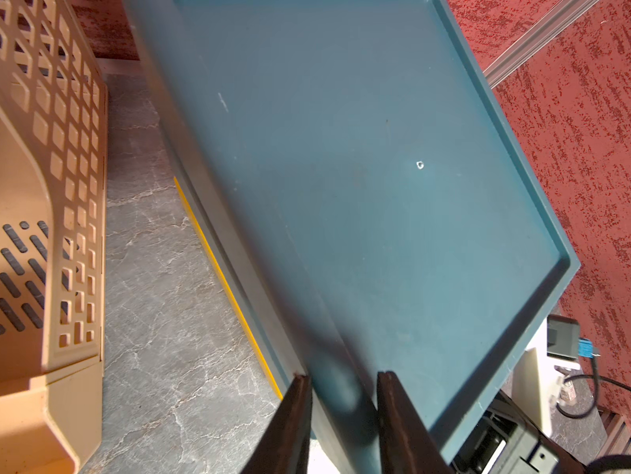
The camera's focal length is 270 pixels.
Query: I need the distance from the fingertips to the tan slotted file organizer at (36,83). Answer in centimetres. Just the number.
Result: 24.2
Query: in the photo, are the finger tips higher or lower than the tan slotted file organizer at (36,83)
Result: lower
